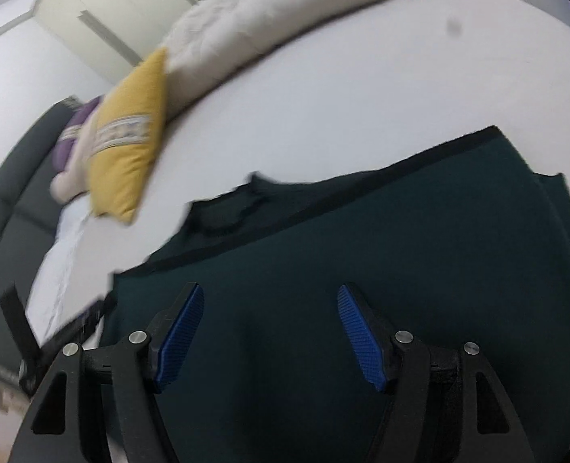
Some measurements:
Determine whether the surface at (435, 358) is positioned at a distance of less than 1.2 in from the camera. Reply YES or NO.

NO.

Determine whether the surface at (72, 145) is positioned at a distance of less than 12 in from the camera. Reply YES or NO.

NO.

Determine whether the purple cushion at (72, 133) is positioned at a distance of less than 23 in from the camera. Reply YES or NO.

NO.

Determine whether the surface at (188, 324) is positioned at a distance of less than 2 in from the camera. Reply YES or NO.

NO.

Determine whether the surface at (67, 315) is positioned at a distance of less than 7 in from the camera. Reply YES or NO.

NO.

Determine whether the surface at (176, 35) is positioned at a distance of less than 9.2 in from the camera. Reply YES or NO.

NO.

